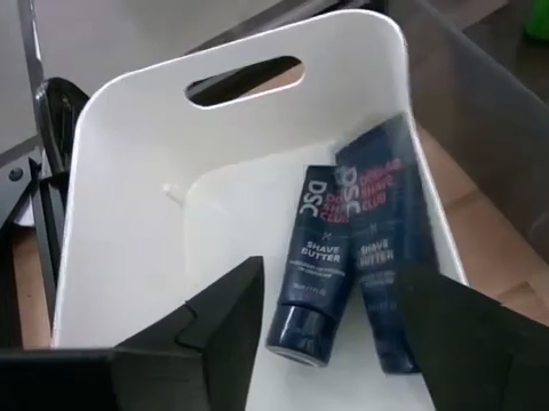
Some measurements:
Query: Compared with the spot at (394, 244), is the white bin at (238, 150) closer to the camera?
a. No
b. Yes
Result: a
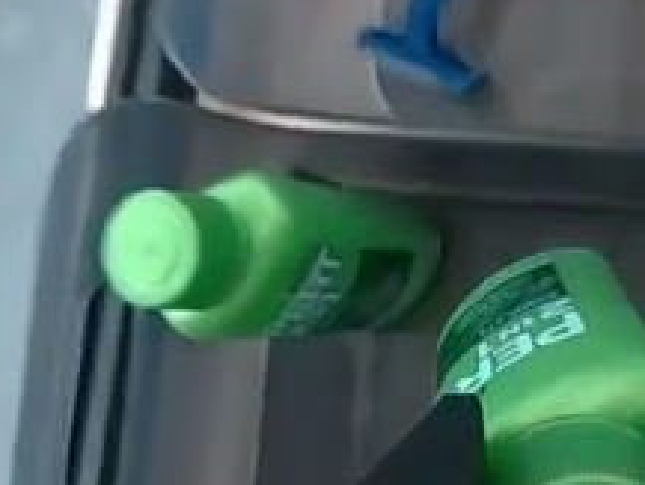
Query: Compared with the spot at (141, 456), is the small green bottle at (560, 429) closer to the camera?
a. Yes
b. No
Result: a
